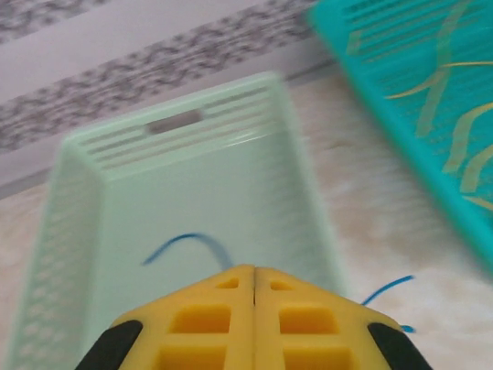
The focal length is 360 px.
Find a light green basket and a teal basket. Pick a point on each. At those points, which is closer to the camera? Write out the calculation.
Light green basket: pixel (210, 163), depth: about 42.6 cm
Teal basket: pixel (471, 126), depth: about 36.7 cm
Comparison: 36.7 < 42.6
Answer: teal basket
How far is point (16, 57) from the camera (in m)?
0.399
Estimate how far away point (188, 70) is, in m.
0.467
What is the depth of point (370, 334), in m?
0.061
